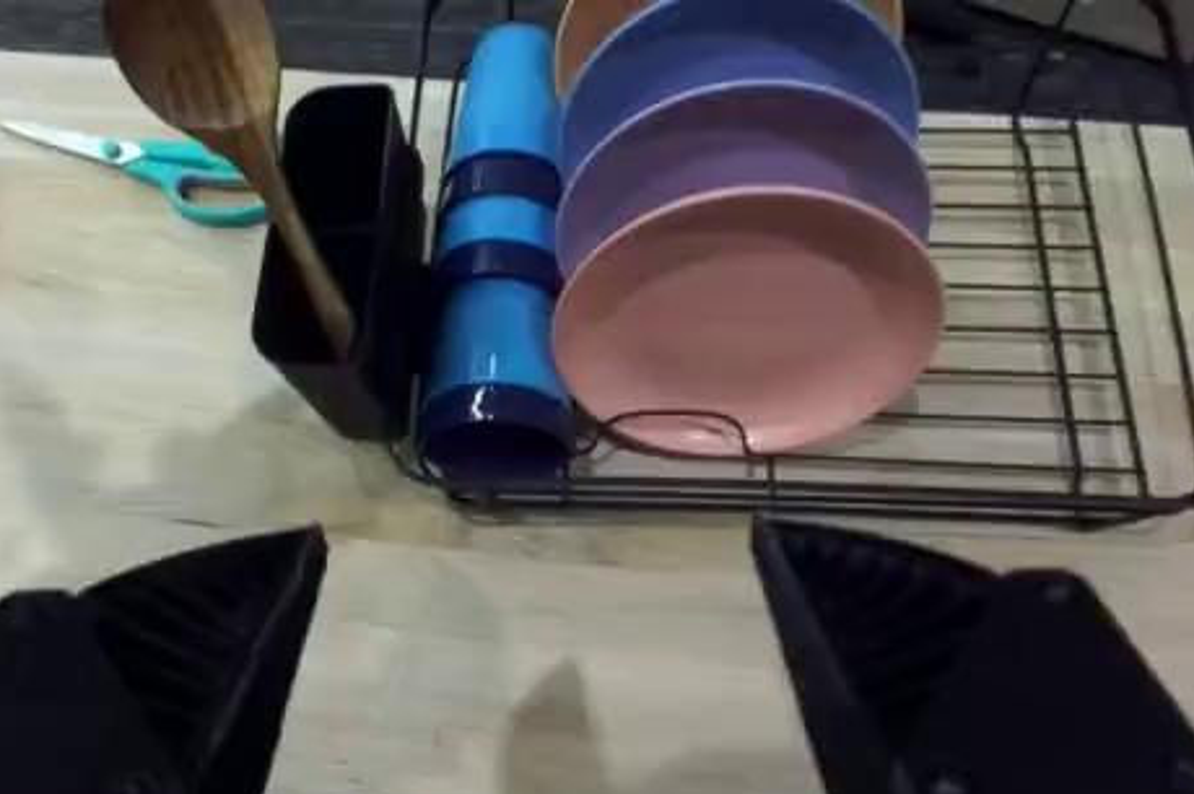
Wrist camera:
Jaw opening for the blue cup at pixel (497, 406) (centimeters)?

6.1

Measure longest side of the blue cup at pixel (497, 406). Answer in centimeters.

10.3

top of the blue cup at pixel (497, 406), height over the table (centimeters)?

9.5

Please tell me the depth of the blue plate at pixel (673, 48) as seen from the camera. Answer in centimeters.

43.3

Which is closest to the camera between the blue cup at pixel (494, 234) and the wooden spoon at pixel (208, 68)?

wooden spoon

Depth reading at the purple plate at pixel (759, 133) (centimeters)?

42.3

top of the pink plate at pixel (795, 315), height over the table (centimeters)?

16.6

